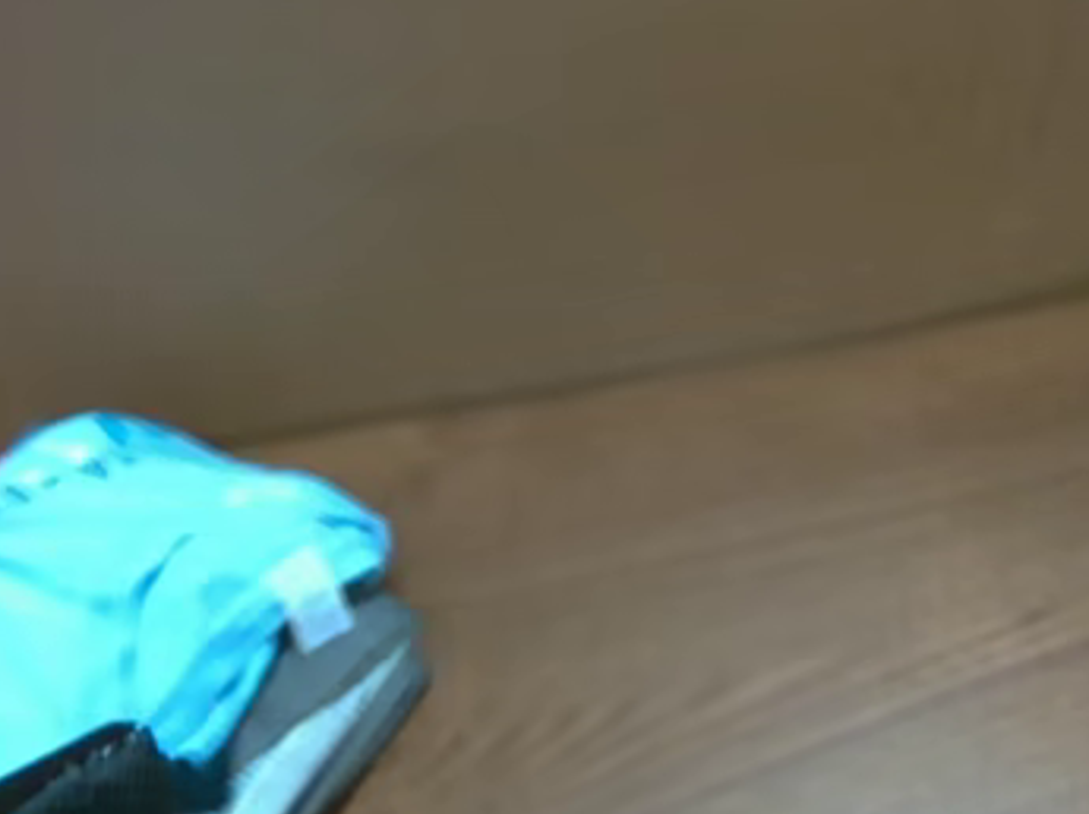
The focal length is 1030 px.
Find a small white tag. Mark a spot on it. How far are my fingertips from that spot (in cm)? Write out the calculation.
Where the fingertips would meet: at (658, 785), depth ≈ 9.5 cm
Small white tag: at (301, 578), depth ≈ 49.1 cm
Forward = object depth − fingertip depth = 49.1 − 9.5 = 39.6 cm
Right of the fingertips ≈ -17.5 cm
Down from the fingertips ≈ 4.1 cm
Distance = √(forward² + right² + down²) = √(39.6² + (-17.5)² + 4.1²) = 43.5 cm
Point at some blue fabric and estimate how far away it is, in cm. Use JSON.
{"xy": [42, 607], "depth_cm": 42.4}
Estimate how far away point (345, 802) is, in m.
0.515
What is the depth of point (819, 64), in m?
0.581
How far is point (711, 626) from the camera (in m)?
0.581
